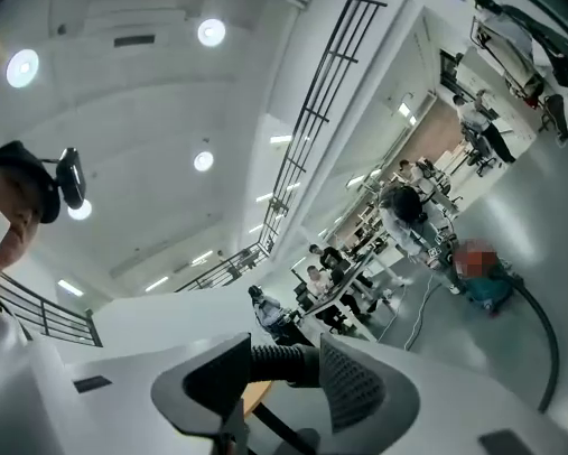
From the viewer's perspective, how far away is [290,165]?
4251mm

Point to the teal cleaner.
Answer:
(492,288)

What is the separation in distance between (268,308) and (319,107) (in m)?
3.842

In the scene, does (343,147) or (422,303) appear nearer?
(422,303)

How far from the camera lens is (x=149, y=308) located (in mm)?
2920

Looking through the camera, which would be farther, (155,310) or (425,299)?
(155,310)

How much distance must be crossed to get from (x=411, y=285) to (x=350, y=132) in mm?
2674

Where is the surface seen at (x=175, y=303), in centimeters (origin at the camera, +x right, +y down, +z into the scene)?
(-250.1, 165.9, 323.8)

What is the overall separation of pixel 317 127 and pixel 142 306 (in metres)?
5.426

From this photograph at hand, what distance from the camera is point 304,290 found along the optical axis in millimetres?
2951

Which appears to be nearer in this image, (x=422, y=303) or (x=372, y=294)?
(x=422, y=303)

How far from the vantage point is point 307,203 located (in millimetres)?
4139

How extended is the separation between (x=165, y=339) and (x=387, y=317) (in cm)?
404.8

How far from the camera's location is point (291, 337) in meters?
2.202

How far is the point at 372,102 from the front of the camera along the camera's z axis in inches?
95.77

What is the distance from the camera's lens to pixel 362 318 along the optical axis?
2.281m

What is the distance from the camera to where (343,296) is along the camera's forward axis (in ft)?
7.943

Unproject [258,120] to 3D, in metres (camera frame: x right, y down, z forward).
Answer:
(-0.650, -2.760, 4.068)
